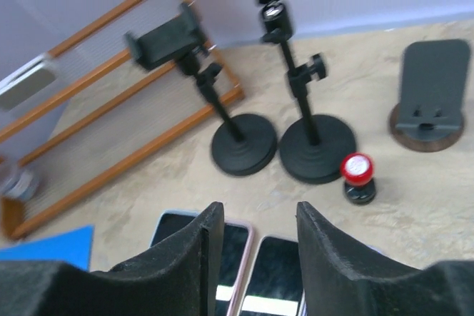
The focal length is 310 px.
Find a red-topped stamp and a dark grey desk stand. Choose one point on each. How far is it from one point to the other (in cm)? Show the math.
Red-topped stamp: pixel (357, 175), depth: about 33.7 cm
Dark grey desk stand: pixel (432, 86), depth: about 34.4 cm
Gap in the image plane: about 13.2 cm
Depth gap = 34.4 - 33.7 = 0.7 cm
Distance = sqrt(gap in the image plane^2 + depth gap^2) = sqrt(13.2^2 + 0.7^2) = 13.2 cm
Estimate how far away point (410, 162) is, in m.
0.402
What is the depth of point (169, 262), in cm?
7.7
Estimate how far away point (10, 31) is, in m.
0.633
